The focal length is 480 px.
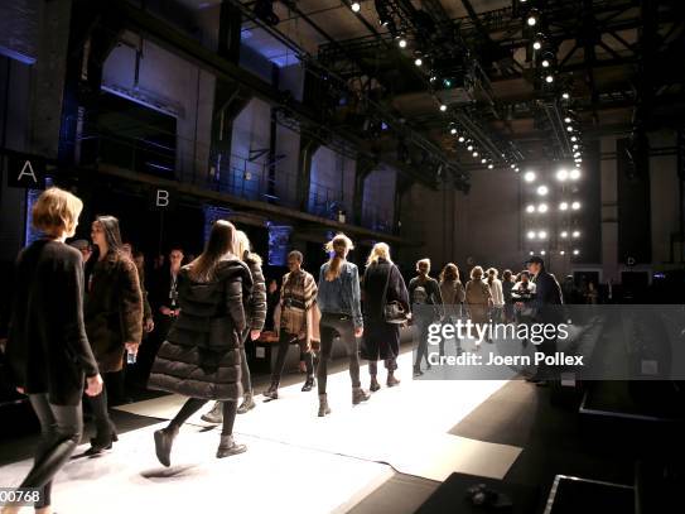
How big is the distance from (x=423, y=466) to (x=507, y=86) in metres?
11.1

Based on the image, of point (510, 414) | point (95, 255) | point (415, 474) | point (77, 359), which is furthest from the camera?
point (510, 414)

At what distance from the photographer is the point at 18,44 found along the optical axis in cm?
796

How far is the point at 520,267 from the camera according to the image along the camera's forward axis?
1901cm

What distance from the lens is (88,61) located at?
9.06 metres

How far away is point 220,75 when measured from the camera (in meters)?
11.2

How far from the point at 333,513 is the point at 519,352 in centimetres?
638

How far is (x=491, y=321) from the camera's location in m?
8.87

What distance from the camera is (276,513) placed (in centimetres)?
244

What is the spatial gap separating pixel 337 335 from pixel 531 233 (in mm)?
16347

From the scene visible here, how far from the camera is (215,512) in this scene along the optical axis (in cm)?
242

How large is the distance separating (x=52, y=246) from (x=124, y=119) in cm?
1037

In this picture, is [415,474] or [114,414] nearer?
[415,474]

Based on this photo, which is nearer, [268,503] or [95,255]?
[268,503]

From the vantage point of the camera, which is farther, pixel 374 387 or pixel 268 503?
pixel 374 387

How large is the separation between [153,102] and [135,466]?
9.95 meters

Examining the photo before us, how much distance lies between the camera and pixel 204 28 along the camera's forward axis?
11873 mm

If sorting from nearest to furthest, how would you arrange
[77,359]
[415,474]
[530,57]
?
[77,359], [415,474], [530,57]

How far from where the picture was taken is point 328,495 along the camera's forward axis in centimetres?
266

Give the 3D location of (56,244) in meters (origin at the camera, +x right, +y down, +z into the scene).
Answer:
(-1.23, -0.05, 2.07)

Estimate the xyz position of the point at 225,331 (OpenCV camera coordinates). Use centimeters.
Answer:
(-70, 44, 288)

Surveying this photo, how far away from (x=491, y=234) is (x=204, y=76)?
41.9ft

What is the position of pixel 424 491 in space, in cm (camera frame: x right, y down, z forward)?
(46, 133, 274)
